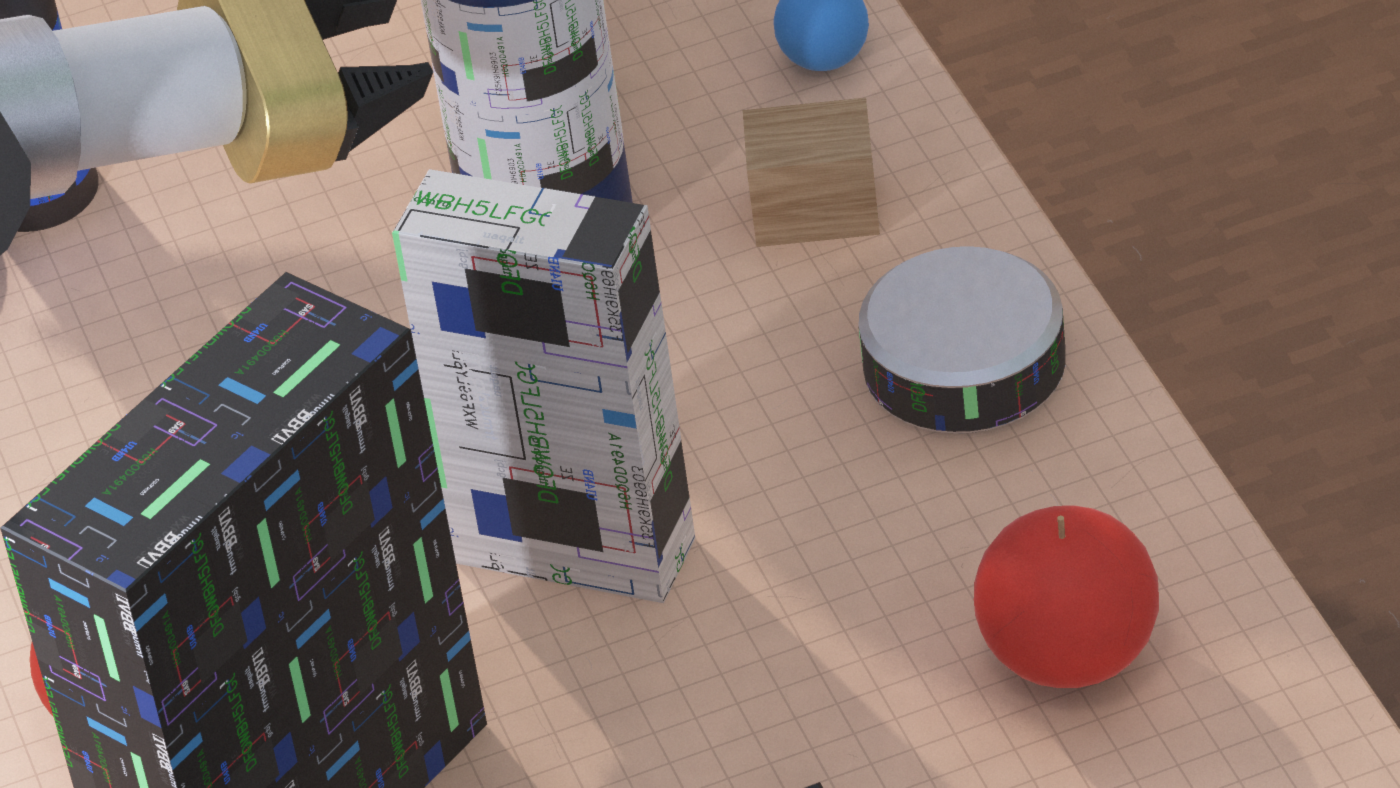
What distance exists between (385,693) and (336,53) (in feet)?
1.554

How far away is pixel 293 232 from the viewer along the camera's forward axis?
217.2 cm

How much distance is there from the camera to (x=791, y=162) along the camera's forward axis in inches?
82.83

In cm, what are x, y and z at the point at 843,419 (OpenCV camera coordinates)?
(6.0, 1.1, 205.0)

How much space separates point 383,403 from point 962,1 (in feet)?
5.046

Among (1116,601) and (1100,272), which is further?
(1100,272)

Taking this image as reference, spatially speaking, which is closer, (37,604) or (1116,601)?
(37,604)

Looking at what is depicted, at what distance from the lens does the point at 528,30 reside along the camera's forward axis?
2041 mm

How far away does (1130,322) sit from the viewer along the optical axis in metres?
3.043

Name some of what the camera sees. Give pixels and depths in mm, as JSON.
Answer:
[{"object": "block", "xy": [810, 172], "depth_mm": 2105}, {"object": "can", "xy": [962, 339], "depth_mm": 2026}]

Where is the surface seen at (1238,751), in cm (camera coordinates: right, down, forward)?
(20.8, 13.8, 189.4)

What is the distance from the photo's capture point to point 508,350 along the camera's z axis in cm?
190.9

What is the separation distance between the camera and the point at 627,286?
1.876 meters

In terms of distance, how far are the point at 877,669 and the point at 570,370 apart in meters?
0.173

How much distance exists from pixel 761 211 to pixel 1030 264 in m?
0.130

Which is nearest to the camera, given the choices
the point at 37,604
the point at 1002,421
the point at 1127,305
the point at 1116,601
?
the point at 37,604

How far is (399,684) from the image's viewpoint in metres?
1.880

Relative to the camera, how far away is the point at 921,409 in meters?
2.027
